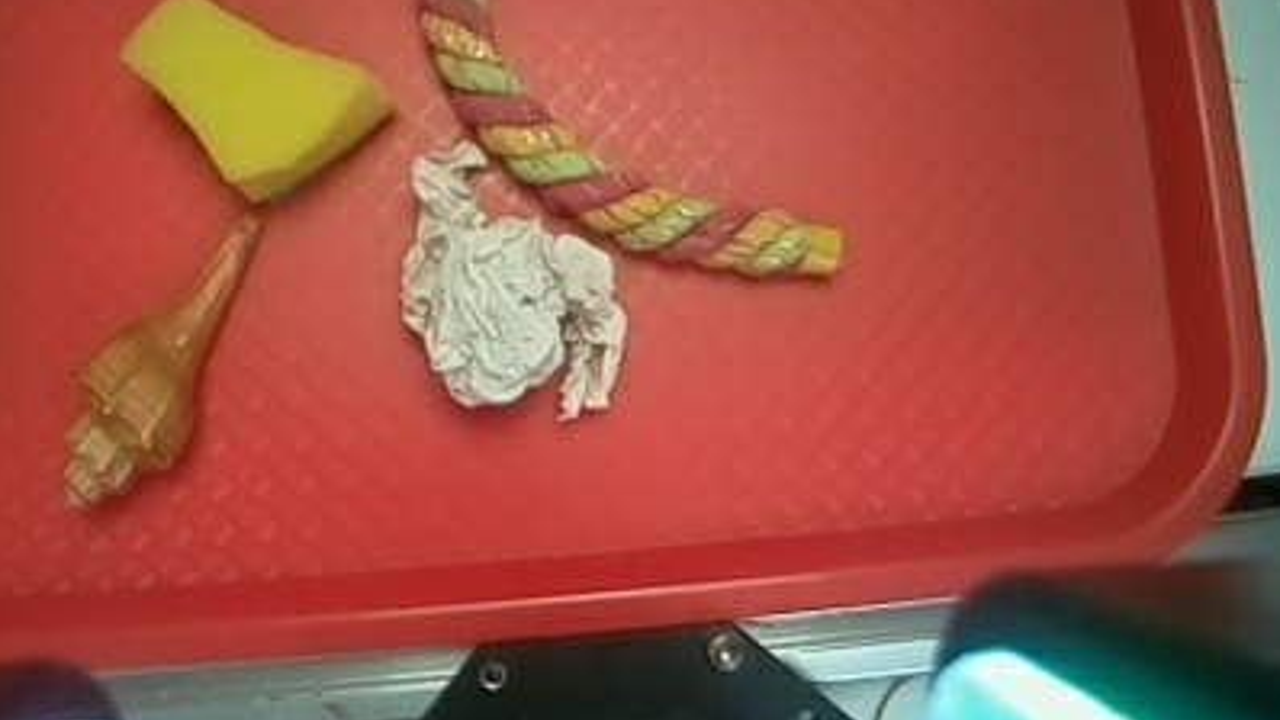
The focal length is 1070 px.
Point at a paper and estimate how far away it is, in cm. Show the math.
Location: (509, 300)
Edges: (403, 270), (611, 290)
Size in pixels = √((611 − 403)² + (290 − 270)²) = 209 px
Real size ≈ 5.2 cm
Depth = focal length × real size / size in pixels = 1070 × 5.2 / 209 = 26.6 cm
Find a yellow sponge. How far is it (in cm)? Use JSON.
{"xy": [271, 107], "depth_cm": 25.7}
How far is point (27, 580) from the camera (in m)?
0.277
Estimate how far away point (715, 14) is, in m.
0.293
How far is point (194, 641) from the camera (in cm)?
26.8
